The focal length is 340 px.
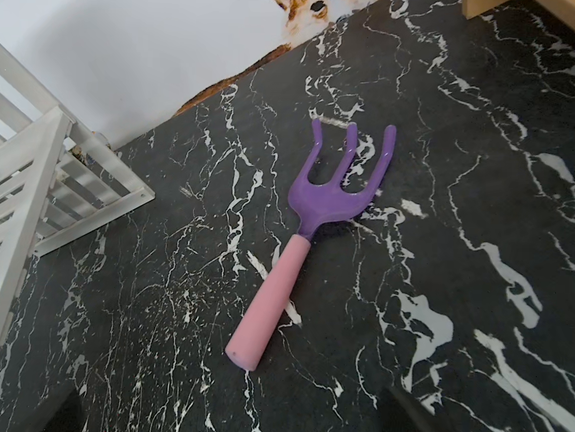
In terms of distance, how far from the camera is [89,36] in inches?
16.28

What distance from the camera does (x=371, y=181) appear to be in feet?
0.965

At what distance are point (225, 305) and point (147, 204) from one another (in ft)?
0.622

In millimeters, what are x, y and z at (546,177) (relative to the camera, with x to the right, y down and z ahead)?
(165, -24, 254)

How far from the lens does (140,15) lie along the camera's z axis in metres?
0.412

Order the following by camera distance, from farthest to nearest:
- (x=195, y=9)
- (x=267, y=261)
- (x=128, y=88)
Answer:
(x=128, y=88), (x=195, y=9), (x=267, y=261)

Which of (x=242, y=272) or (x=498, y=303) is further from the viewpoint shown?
(x=242, y=272)

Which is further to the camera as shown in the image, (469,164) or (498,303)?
(469,164)

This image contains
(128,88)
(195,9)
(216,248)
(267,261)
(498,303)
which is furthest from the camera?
(128,88)

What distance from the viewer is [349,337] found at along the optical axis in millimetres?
242

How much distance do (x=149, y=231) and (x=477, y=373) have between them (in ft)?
1.059

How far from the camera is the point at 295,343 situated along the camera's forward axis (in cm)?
25.2

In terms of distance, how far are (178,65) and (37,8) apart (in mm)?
185

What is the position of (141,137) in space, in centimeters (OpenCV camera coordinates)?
(-23.3, -11.6, 50.2)

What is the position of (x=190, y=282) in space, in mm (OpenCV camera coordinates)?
(-96, 60, 315)

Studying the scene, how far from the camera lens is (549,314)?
0.705ft

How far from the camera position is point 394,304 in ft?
0.801

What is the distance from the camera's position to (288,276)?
266 mm

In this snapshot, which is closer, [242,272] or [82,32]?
[242,272]

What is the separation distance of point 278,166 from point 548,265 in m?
0.216

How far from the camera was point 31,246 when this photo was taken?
0.202 metres

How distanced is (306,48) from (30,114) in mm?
430

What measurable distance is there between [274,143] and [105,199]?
22.4 centimetres
